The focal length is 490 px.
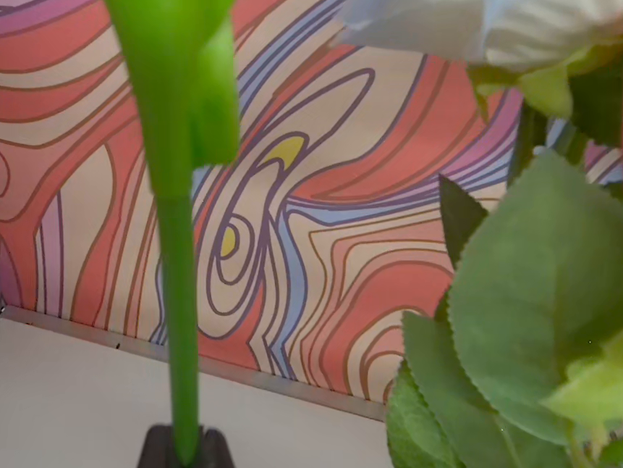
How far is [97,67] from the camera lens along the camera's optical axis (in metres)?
0.38

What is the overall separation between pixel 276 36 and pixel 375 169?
0.450 ft

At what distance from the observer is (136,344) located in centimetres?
52.4

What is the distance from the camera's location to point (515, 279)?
0.384 ft

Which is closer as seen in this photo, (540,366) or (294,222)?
(540,366)

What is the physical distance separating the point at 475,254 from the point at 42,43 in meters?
0.39

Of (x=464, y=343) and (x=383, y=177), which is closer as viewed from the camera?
(x=464, y=343)

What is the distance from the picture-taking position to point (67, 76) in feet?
1.25

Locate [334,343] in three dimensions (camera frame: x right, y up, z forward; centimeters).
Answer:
(1.7, -10.5, 54.1)

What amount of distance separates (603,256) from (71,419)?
0.44 m

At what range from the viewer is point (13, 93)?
1.264 feet

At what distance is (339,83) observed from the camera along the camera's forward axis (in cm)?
40.5

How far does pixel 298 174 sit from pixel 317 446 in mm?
238

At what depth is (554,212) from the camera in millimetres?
111

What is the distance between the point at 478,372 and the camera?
126 mm

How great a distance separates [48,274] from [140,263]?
112mm

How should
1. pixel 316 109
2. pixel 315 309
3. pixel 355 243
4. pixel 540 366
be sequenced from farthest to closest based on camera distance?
pixel 315 309 → pixel 355 243 → pixel 316 109 → pixel 540 366

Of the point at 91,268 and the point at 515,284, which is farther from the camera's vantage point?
the point at 91,268

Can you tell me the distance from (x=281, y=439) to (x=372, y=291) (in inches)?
6.16

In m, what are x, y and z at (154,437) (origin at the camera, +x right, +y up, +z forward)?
(-0.029, -0.035, 0.089)

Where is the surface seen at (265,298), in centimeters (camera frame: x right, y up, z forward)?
(-5.1, -6.1, 51.2)

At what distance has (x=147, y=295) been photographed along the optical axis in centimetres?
50.7

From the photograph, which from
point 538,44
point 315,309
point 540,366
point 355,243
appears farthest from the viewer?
point 315,309
